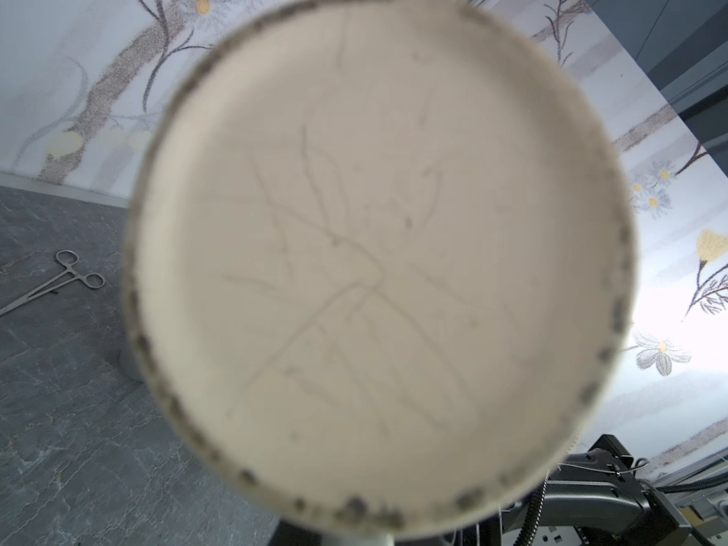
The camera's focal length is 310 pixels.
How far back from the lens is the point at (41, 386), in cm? 30.1 cm
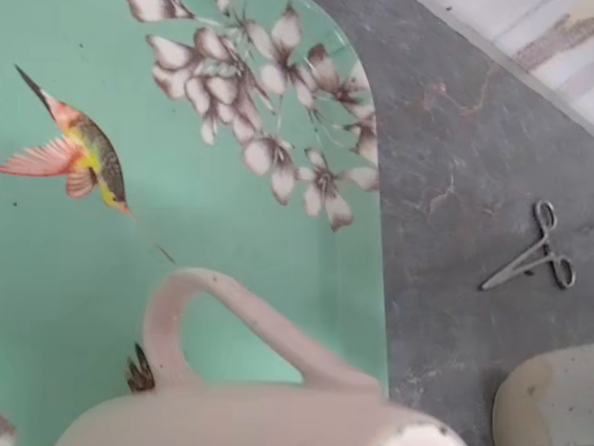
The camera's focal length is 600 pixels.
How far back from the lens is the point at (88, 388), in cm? 18.4 cm
